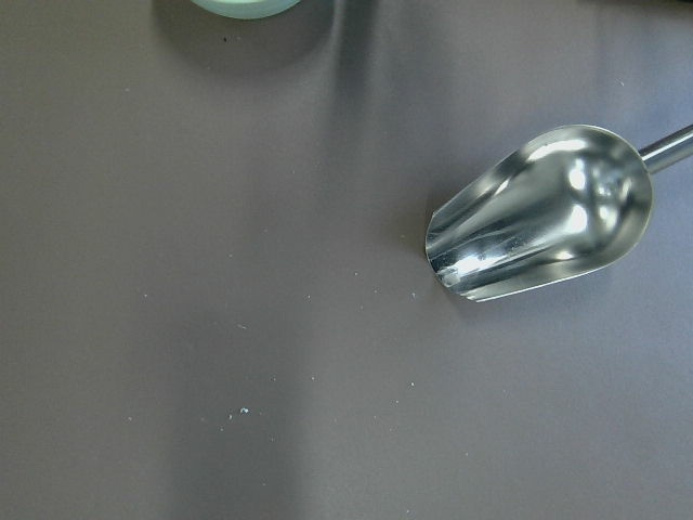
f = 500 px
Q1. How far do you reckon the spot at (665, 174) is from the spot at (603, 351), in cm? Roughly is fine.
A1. approximately 14 cm

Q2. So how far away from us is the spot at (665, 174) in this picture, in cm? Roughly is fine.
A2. approximately 37 cm

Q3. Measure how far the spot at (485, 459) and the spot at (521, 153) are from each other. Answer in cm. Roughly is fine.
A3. approximately 21 cm

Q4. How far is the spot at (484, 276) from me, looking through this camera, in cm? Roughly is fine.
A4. approximately 35 cm

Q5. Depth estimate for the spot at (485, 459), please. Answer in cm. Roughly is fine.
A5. approximately 35 cm

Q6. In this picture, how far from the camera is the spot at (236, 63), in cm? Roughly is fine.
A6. approximately 37 cm

